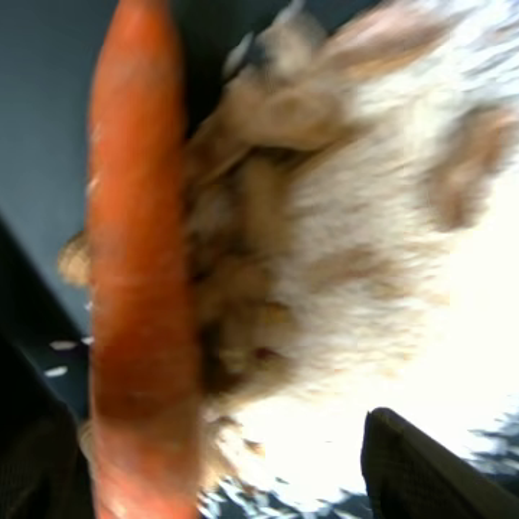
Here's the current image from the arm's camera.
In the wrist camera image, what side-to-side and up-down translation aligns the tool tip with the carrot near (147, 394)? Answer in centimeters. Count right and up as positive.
-1.4, +0.6
